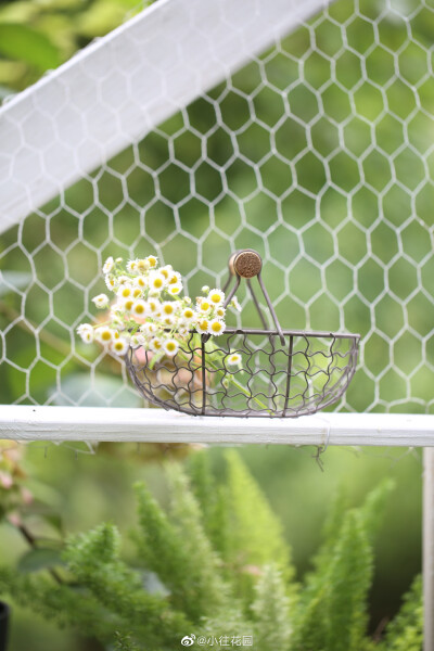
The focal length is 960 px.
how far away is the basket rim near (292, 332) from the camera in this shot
It's 34.8 in away.
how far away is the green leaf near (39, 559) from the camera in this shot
It's 44.2 in away.
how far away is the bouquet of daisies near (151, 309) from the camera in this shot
It's 33.6 in away.
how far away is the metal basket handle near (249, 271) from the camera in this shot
It's 35.5 in away.
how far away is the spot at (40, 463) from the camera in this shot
It's 52.6 in away.
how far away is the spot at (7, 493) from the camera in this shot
It's 44.7 in away.
